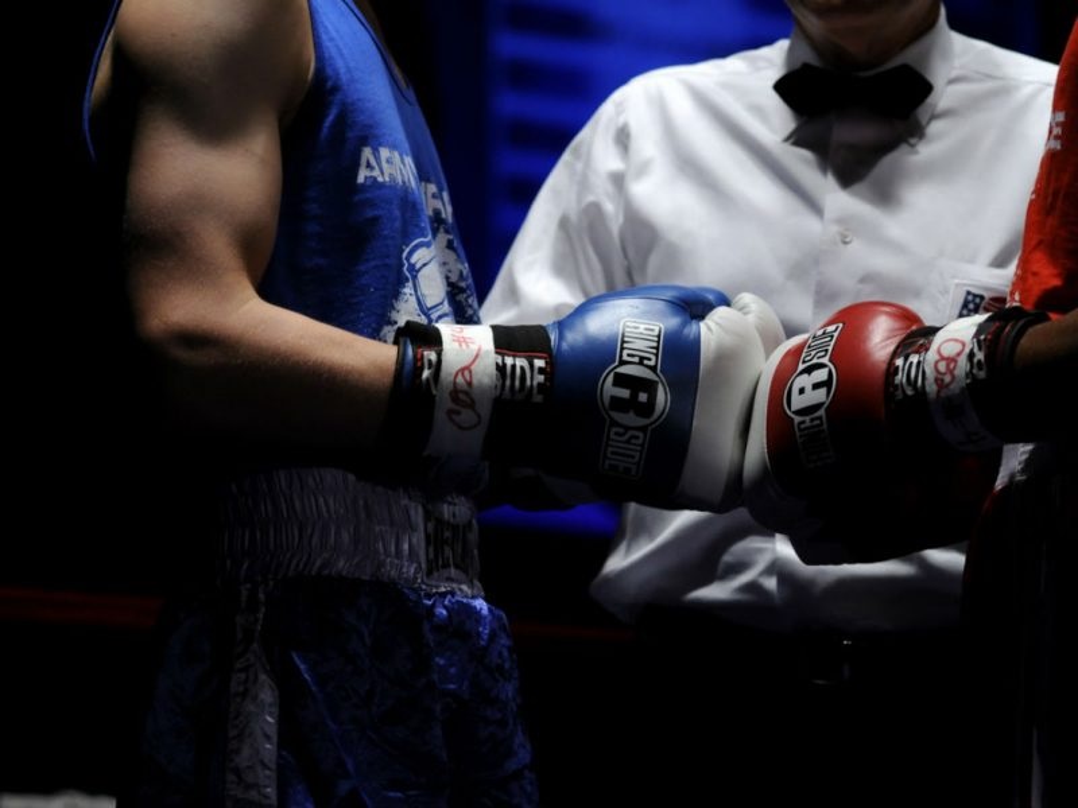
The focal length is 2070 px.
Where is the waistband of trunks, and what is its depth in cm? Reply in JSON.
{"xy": [345, 529], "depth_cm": 161.1}
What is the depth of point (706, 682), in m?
1.981
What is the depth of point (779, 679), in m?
1.955
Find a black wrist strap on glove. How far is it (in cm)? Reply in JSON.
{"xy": [470, 389], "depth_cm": 153.6}
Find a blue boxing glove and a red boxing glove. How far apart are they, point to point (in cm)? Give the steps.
Blue boxing glove: pixel (600, 393), depth ≈ 154.0 cm
Red boxing glove: pixel (879, 428), depth ≈ 150.7 cm
Gap in the image plane ≈ 20.3 cm
Depth gap = 154.0 − 150.7 = 3.3 cm
Total distance = √(gap in the image plane² + depth gap²) = √(20.3² + 3.3²) = 20.6 cm
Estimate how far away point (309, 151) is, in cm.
163.5
